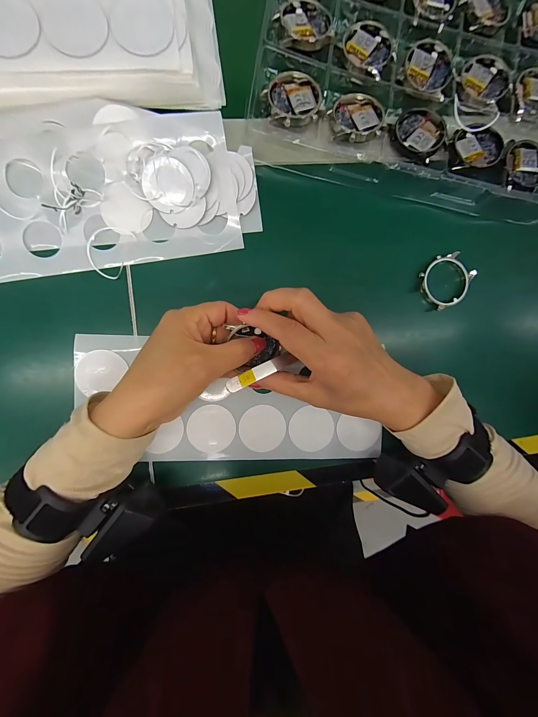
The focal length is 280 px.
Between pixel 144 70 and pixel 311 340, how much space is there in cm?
24.1

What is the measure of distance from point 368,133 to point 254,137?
0.330ft

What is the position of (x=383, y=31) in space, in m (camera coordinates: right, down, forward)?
(0.104, -0.296, 0.257)

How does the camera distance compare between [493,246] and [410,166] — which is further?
[493,246]

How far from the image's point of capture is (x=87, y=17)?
203 millimetres

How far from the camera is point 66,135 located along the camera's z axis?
226 mm

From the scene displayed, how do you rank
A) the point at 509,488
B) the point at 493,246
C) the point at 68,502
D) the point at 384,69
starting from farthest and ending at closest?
the point at 493,246
the point at 384,69
the point at 509,488
the point at 68,502

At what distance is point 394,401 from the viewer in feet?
0.704

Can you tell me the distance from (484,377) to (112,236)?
65.6 cm

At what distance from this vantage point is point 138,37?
207 millimetres

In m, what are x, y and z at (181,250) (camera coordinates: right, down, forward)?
(-0.077, -0.095, 0.250)

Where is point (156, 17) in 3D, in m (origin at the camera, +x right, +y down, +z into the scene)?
(-0.082, -0.249, 0.207)

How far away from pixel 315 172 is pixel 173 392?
0.237 metres

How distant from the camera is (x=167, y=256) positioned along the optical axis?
24.8 cm

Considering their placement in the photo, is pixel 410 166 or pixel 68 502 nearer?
pixel 68 502

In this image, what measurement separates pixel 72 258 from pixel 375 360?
0.260 m

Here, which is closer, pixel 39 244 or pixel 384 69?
pixel 39 244

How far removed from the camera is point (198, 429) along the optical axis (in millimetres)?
256

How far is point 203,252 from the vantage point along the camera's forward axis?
0.832 ft

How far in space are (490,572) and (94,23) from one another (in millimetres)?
492

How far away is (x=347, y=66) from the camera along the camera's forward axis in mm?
259

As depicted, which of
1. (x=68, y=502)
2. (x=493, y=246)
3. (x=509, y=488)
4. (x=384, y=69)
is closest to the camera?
(x=68, y=502)

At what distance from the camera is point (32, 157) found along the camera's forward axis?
0.225 m
